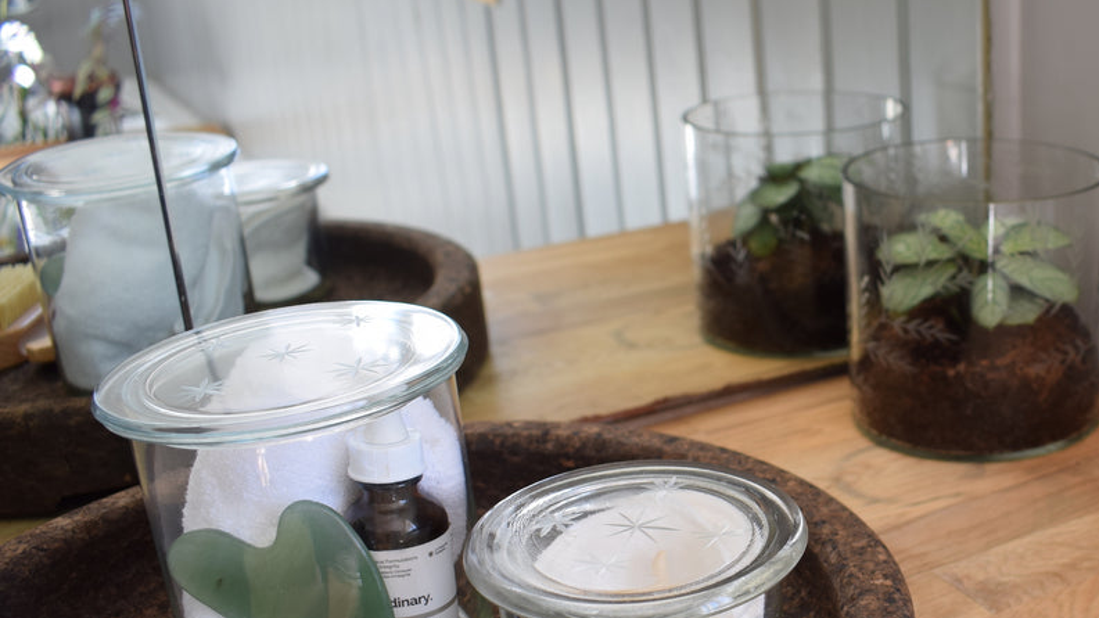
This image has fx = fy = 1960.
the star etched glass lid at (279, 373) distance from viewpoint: 62.5 centimetres
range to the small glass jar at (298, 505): 60.0 centimetres
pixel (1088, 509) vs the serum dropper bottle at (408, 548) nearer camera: the serum dropper bottle at (408, 548)
